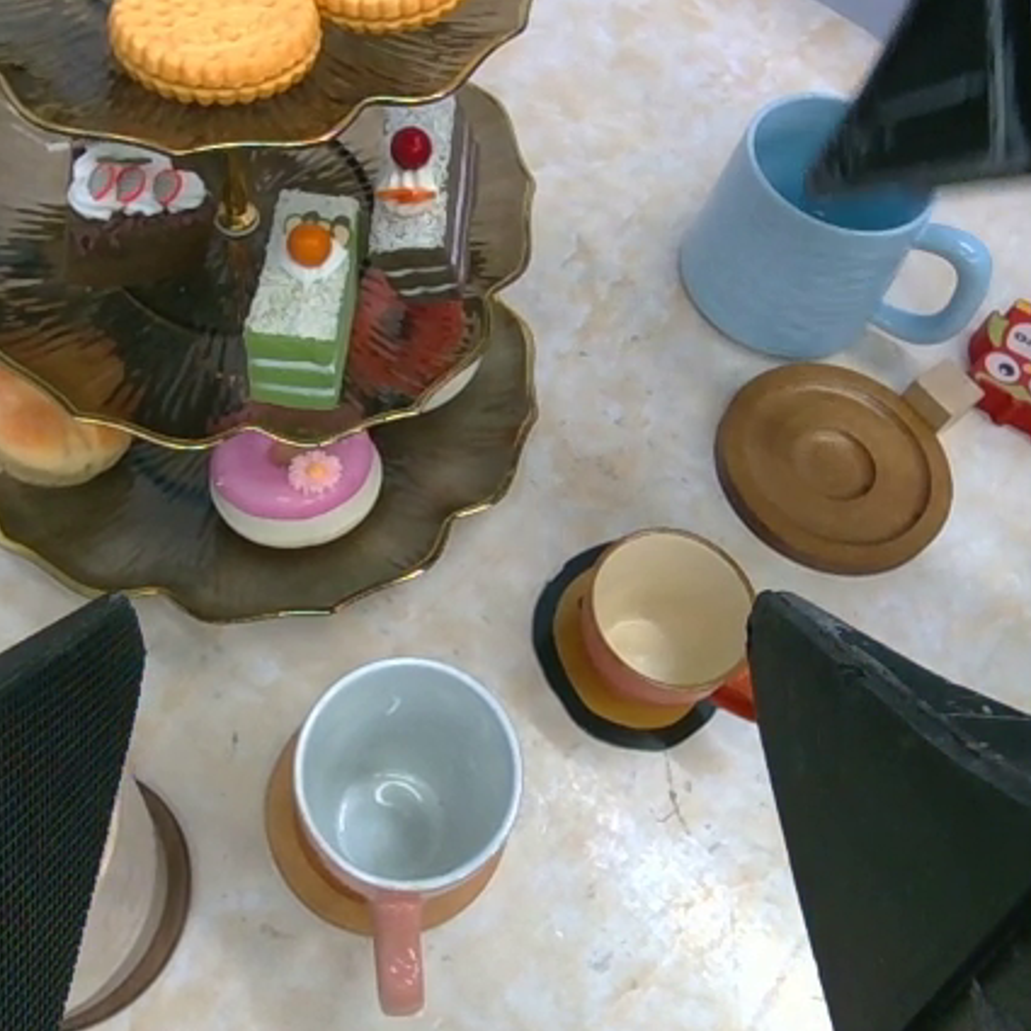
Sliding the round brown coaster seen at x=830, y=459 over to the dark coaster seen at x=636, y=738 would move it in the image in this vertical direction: down.
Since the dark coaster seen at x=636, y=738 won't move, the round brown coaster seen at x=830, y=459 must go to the left in the image to meet it.
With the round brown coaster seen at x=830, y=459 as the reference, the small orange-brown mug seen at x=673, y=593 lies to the left in the picture.
